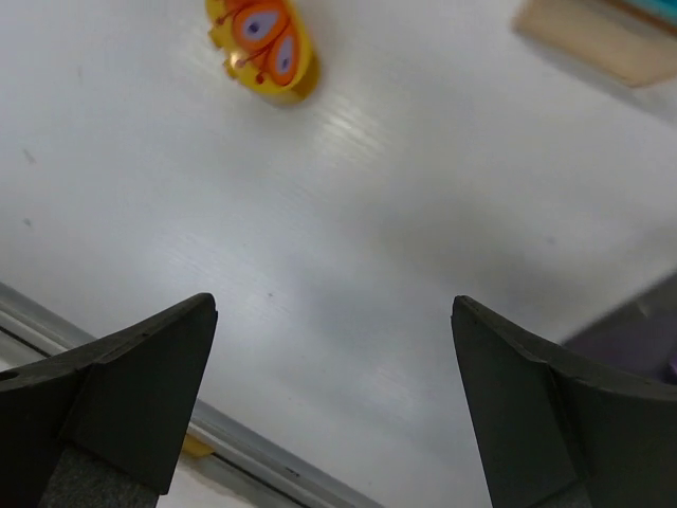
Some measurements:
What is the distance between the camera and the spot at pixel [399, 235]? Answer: 9.1 in.
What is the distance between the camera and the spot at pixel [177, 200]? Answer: 9.5 in.
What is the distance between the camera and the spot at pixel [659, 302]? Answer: 8.6 in.
